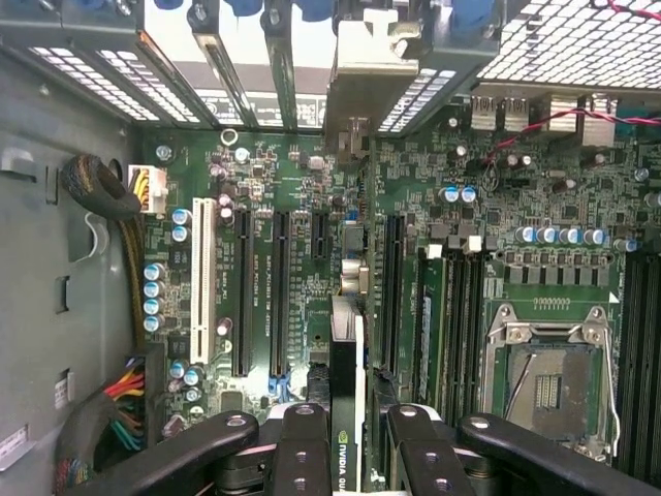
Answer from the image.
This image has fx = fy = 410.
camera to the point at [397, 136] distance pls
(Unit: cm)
approx. 22.3 cm
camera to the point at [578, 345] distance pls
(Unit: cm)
approx. 23.4 cm
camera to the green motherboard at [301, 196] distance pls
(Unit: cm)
approx. 22.3 cm
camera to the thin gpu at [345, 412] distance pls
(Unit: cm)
approx. 13.2 cm
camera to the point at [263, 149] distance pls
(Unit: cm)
approx. 22.1 cm
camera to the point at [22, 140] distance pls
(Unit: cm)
approx. 13.5 cm
